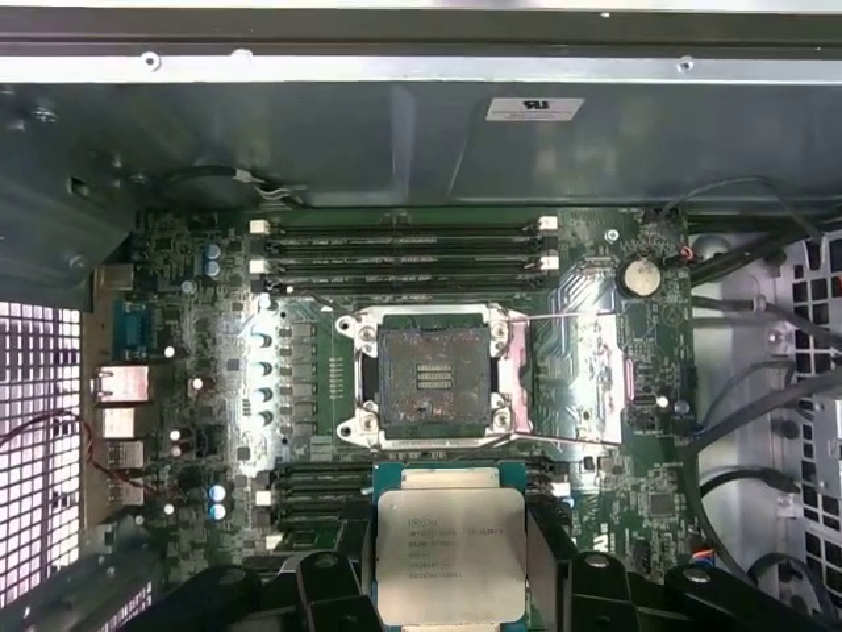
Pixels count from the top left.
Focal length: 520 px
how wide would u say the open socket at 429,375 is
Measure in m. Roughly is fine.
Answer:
0.09 metres
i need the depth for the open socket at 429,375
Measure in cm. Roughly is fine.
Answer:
27 centimetres
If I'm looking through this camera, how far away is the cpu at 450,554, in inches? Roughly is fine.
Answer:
6 inches
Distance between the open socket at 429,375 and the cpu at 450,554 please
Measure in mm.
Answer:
131 millimetres
